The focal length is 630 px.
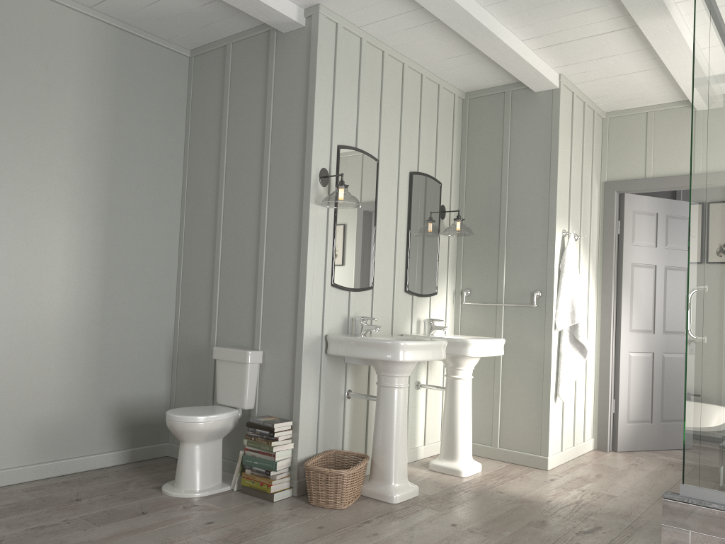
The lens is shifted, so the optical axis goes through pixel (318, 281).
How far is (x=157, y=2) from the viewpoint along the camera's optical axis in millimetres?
3643

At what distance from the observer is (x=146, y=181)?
13.4ft

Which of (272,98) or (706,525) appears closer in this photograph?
(706,525)

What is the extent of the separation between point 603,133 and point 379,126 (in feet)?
7.53

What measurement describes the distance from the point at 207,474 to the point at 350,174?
193 cm

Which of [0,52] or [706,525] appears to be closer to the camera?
[706,525]

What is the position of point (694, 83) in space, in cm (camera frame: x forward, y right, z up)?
(225, 136, 71)

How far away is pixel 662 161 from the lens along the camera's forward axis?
194 inches

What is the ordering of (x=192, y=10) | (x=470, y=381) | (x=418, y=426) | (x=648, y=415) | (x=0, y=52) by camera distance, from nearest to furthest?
(x=0, y=52), (x=192, y=10), (x=470, y=381), (x=418, y=426), (x=648, y=415)

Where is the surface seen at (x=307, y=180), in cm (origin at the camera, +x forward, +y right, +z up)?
(355, -6, 57)

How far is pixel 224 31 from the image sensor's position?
3.99 m

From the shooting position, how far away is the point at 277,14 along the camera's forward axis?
11.5 feet

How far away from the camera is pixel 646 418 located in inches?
203

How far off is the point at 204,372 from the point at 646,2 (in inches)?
128

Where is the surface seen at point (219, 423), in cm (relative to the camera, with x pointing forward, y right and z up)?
(348, -55, -79)

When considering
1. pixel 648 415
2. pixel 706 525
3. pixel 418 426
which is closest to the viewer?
pixel 706 525

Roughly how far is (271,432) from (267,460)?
0.16m

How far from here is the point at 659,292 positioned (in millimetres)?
5217

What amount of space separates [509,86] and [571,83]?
1.42 ft

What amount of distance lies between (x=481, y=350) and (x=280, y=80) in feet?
6.86

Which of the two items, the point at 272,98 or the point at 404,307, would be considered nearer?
the point at 272,98

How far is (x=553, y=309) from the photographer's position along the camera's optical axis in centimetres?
437

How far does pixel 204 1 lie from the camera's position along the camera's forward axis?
3.60 meters
